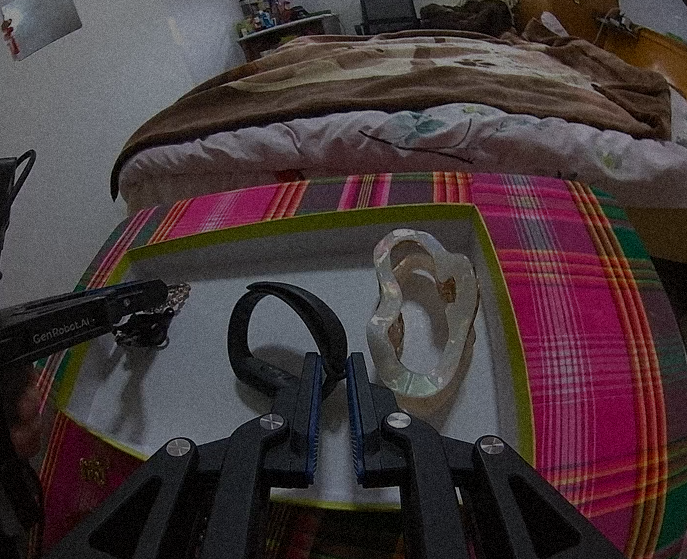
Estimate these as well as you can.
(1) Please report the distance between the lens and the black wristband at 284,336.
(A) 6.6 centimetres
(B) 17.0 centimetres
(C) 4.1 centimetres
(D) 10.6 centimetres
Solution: B
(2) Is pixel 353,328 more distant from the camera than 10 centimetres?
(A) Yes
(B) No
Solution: A
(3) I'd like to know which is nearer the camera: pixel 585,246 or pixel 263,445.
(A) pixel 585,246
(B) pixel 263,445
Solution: B
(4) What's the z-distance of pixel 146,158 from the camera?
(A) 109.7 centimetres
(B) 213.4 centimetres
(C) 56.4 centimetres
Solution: C
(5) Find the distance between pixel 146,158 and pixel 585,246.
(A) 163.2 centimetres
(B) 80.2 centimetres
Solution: B
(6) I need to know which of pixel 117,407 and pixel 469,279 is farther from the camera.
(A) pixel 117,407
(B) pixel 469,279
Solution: A
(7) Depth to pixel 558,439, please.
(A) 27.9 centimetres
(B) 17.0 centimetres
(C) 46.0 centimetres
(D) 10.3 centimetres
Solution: D
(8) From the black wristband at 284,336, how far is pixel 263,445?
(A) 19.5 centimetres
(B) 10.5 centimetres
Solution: B
